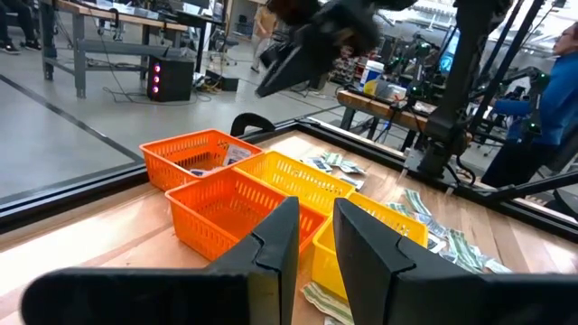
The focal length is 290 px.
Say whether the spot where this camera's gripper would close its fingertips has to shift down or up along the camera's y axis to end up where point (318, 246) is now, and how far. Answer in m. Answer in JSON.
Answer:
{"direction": "down", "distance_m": 0.064}

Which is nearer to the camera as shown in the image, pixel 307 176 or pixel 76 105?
pixel 307 176

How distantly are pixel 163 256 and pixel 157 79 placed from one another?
2.90 m

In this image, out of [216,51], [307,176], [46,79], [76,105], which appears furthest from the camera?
[216,51]

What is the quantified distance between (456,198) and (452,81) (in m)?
0.25

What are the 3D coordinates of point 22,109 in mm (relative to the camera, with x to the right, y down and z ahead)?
(-1954, -402, 2099)

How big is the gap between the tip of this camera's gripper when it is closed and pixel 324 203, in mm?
361

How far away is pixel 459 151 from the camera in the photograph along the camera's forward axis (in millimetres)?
652

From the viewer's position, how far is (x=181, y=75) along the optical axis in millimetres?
2974

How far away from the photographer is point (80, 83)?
2530 millimetres

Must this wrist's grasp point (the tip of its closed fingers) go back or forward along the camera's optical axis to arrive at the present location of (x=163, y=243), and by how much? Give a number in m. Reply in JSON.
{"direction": "forward", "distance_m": 0.211}

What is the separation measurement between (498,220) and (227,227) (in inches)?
21.37

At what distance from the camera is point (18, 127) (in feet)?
6.14

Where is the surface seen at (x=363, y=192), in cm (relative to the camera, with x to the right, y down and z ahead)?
(13.7, 5.2, 55.5)

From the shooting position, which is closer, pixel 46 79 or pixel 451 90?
pixel 451 90

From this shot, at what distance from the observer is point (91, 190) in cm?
34.5

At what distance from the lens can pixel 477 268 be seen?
41.8 cm

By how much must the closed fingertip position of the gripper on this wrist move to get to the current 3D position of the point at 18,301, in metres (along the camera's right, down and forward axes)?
(-0.226, 0.089, 0.120)

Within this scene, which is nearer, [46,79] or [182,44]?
[46,79]

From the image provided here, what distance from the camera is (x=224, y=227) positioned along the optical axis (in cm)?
36.7

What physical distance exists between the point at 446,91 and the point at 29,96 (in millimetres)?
3018

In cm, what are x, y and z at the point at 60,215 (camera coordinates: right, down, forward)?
(-25.4, 5.5, 31.7)

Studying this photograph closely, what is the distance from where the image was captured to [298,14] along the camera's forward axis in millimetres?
352

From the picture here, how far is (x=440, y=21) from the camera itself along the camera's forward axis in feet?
10.30

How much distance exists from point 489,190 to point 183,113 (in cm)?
264.2

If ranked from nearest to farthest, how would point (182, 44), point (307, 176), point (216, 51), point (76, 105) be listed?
point (307, 176) < point (76, 105) < point (182, 44) < point (216, 51)

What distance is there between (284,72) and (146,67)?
3.31 meters
